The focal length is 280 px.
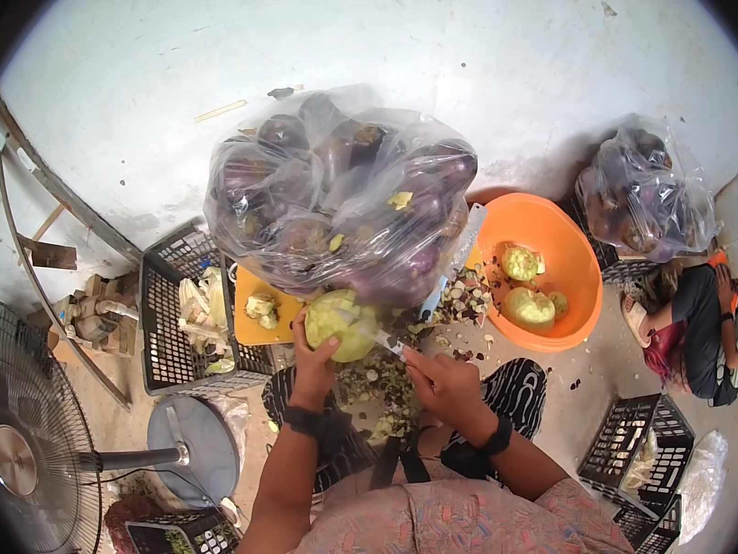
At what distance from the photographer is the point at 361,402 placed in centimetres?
78.9

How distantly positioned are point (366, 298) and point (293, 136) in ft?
1.09

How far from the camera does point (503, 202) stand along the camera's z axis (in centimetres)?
87.9

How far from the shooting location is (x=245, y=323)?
1.955 ft

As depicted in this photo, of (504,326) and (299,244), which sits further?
(504,326)

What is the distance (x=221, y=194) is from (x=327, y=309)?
226 millimetres

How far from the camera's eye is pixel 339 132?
46.4cm

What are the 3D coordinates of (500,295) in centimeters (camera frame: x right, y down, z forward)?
(44.4, 5.8, 88.8)

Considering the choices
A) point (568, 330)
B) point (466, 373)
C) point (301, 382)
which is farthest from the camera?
point (568, 330)

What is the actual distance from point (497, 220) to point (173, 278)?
1.17 metres

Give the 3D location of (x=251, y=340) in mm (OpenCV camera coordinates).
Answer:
(-267, 139, 591)

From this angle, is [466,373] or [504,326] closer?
[466,373]

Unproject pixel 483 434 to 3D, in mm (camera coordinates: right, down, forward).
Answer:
(138, 190, 285)

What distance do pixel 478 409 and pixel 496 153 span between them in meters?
0.79

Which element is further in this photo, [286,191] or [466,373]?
[286,191]

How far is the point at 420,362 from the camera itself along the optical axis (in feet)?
1.09

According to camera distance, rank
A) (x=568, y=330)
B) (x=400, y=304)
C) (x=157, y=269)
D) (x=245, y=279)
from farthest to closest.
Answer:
(x=157, y=269) → (x=568, y=330) → (x=245, y=279) → (x=400, y=304)

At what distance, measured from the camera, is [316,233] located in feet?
1.33

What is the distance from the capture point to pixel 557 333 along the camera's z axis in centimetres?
69.7

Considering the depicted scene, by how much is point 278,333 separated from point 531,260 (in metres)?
0.79

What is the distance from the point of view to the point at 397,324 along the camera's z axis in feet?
1.88

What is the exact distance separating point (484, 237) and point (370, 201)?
0.66 m

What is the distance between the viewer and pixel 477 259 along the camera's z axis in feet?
2.10
